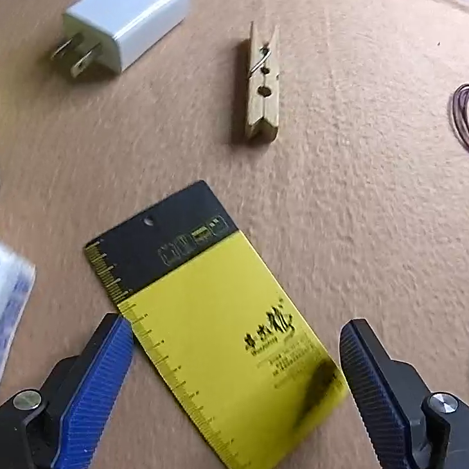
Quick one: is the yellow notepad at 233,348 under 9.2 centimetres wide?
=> yes
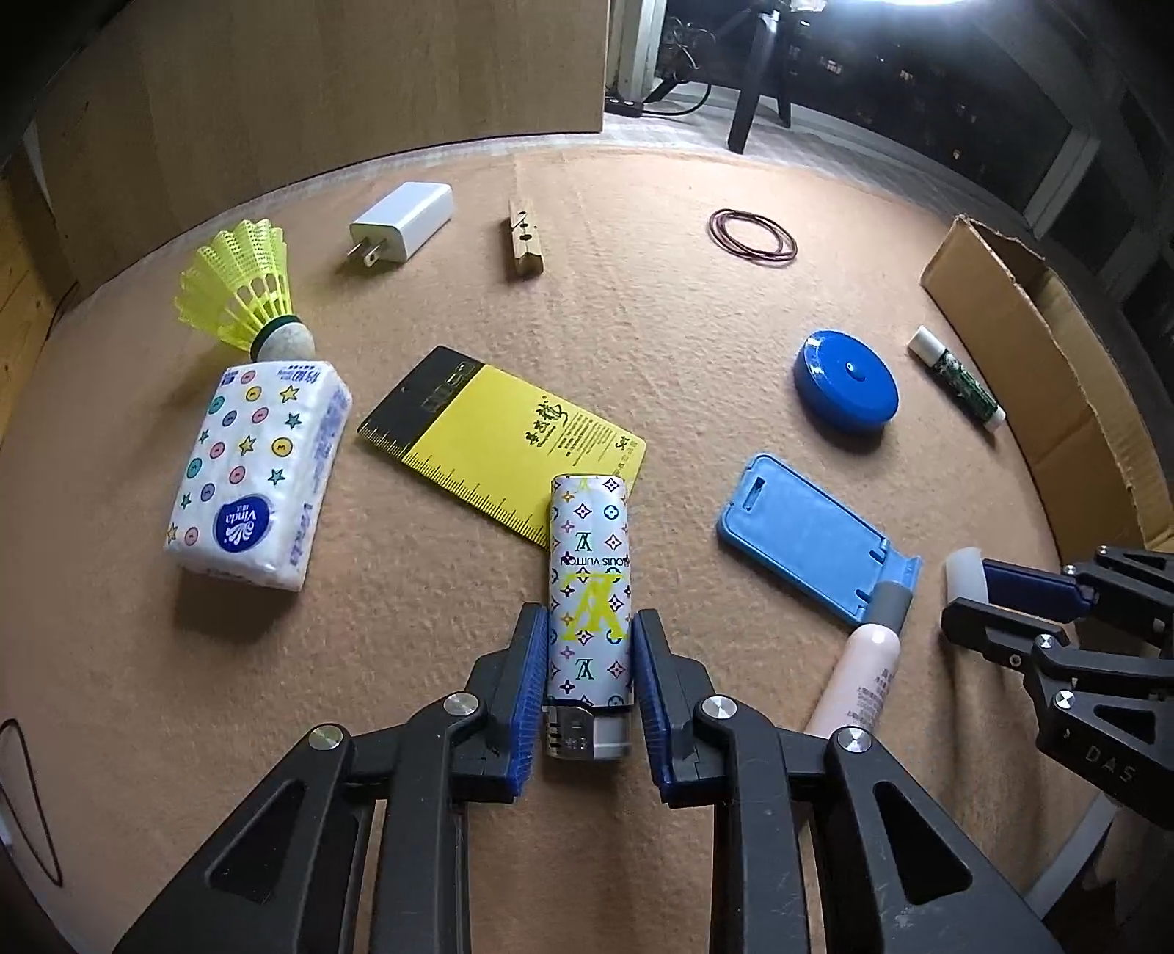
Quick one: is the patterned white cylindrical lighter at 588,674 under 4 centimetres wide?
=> yes
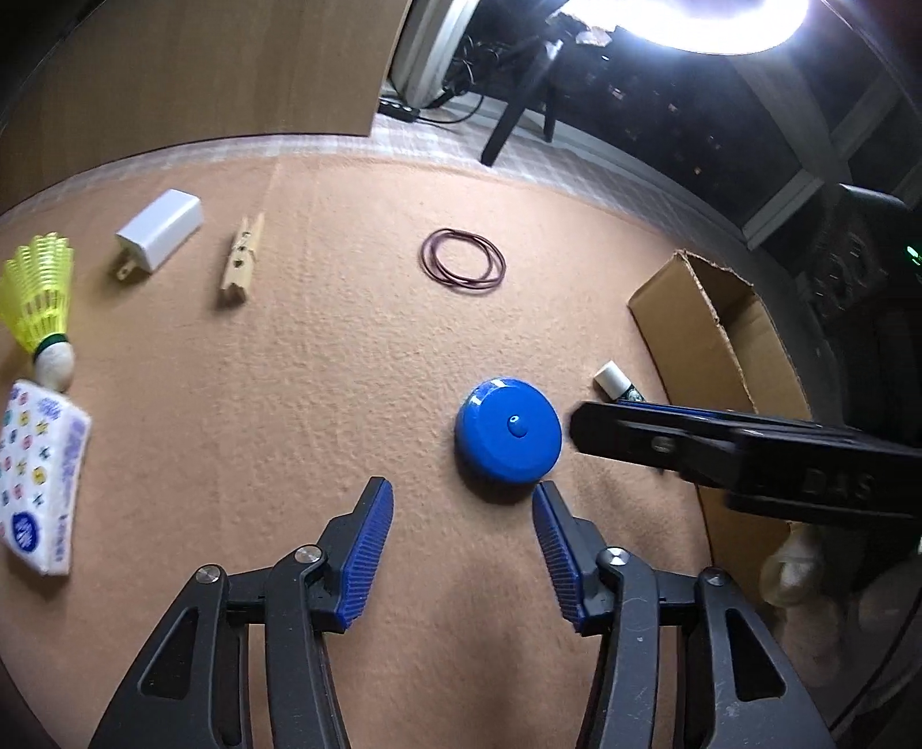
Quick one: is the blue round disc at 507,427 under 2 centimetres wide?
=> no
